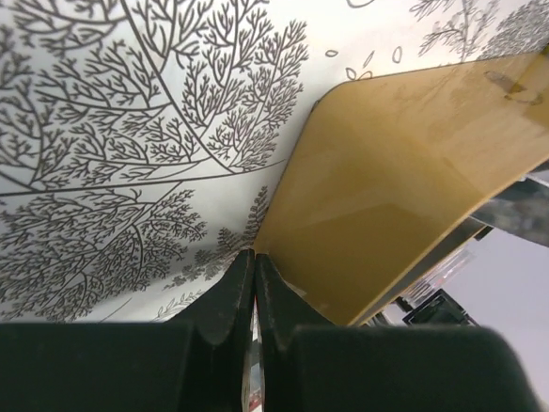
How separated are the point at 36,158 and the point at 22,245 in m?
0.024

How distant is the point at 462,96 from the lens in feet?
0.437

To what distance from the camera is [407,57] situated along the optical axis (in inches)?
4.89

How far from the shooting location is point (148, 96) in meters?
0.071

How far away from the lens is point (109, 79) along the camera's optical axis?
63 mm

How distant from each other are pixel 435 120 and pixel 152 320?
0.130 m

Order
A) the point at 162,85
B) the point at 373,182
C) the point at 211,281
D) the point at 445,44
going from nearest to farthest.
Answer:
1. the point at 162,85
2. the point at 373,182
3. the point at 445,44
4. the point at 211,281

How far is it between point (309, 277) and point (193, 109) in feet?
0.252

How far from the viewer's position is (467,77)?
0.486 feet

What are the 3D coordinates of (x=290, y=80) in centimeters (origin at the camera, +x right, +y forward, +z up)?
(0.4, 9.4, 3.2)

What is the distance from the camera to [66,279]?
0.095 meters

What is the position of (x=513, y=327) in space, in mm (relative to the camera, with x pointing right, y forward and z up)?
(509, 794, -259)

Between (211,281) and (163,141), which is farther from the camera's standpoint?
(211,281)

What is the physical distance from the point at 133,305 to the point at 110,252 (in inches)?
1.55

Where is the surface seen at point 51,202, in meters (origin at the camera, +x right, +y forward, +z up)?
(-0.046, 0.074, 0.001)

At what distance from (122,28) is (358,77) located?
0.076m

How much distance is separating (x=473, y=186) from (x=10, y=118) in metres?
0.098

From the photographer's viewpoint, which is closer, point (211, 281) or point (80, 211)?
point (80, 211)

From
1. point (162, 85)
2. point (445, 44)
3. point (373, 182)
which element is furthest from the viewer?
point (445, 44)

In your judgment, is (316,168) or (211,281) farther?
(211,281)

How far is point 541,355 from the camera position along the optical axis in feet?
2.519

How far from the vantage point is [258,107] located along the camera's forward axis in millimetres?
94

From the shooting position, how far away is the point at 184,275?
0.455ft
